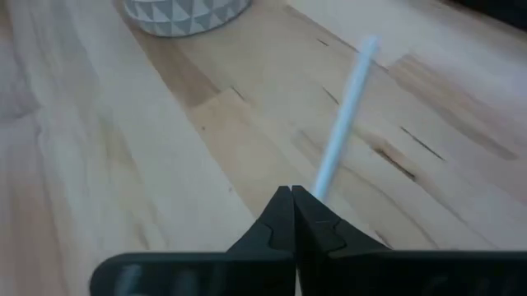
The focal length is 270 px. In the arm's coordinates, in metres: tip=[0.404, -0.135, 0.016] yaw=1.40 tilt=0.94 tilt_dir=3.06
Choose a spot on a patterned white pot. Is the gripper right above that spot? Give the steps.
Patterned white pot: at (167, 17)
Going straight down, the gripper lands at: (292, 218)
Error right in the image: about -0.091 m
Error up in the image: about 0.163 m
Image right, in the arm's axes = (cos(yaw), sin(yaw)) = (cos(1.40), sin(1.40)) = (0.170, 0.985)
Image up, in the arm's axes = (-sin(yaw), cos(yaw)) = (-0.985, 0.170)
Move = error right * image right + error up * image up = -0.091 * (0.170, 0.985) + 0.163 * (-0.985, 0.170) = (-0.176, -0.062) m
Goal = tip + move = (0.404, -0.135) + (-0.176, -0.062) = (0.228, -0.197) m
Length of the move = sqrt((-0.176)^2 + (-0.062)^2) = 0.187 m
Lined up (within 0.02 m)? 0.187 >= 0.02, so no
